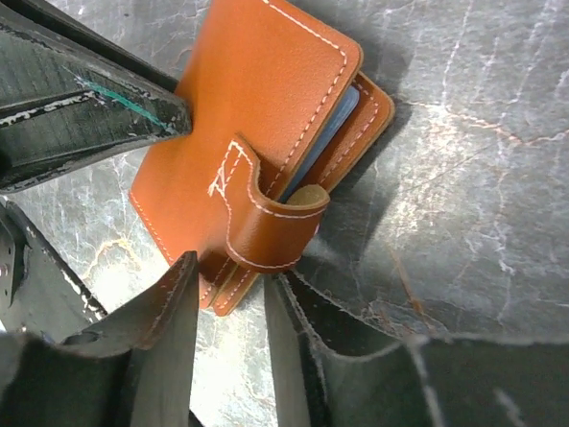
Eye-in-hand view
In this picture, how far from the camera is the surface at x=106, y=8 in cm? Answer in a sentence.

The depth of the surface at x=106, y=8 is 21.5 centimetres.

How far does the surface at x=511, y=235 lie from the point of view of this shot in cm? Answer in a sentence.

The surface at x=511, y=235 has a depth from the camera of 10.7 centimetres.

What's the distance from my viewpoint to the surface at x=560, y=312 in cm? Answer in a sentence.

The surface at x=560, y=312 appears at a camera distance of 10.2 centimetres.

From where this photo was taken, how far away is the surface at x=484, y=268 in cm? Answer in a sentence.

From the lens, the surface at x=484, y=268 is about 11.1 centimetres away.

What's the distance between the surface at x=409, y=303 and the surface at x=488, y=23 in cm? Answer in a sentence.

Going straight from the surface at x=409, y=303 to the surface at x=488, y=23 covers 7.6 centimetres.

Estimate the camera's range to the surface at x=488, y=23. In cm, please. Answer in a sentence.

The surface at x=488, y=23 lies at roughly 10.7 centimetres from the camera.

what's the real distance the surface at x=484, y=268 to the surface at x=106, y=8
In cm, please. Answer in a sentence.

The distance of the surface at x=484, y=268 from the surface at x=106, y=8 is about 22.0 centimetres.

